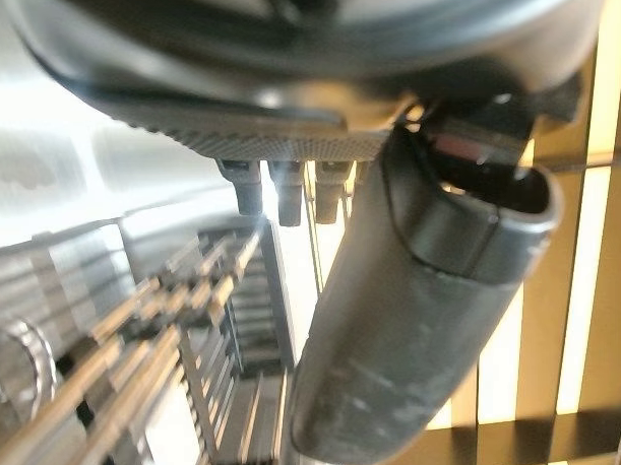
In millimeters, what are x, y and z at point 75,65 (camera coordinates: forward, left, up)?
(51, 36, 26)

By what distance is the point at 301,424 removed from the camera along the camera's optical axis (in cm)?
7.5

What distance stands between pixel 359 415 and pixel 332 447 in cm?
1.5

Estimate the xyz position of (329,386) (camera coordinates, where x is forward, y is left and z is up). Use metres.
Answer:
(0.064, -0.004, -0.033)

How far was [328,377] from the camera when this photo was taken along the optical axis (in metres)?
0.064

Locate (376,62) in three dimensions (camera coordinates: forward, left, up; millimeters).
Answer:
(44, -9, 23)

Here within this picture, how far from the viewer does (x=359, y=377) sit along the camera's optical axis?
59 mm

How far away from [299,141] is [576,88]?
0.051 metres

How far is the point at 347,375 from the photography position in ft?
0.198

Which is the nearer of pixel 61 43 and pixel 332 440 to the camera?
pixel 61 43

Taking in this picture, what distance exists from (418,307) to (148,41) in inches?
2.16

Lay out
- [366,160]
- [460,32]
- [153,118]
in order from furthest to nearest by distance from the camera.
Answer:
1. [366,160]
2. [153,118]
3. [460,32]

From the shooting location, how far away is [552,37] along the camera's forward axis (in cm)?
4.2

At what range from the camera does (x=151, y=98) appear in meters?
0.056

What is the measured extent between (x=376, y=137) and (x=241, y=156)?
0.133 feet

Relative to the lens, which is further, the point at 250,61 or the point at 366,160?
the point at 366,160

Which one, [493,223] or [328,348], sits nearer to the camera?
[493,223]

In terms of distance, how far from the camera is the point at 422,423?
0.201 ft

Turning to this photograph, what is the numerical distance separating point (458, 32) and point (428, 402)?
0.061 metres

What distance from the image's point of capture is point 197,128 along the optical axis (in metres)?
0.066

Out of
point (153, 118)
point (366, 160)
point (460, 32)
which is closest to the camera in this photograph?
point (460, 32)

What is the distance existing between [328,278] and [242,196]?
3.95 inches

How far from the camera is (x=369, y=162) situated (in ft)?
0.300
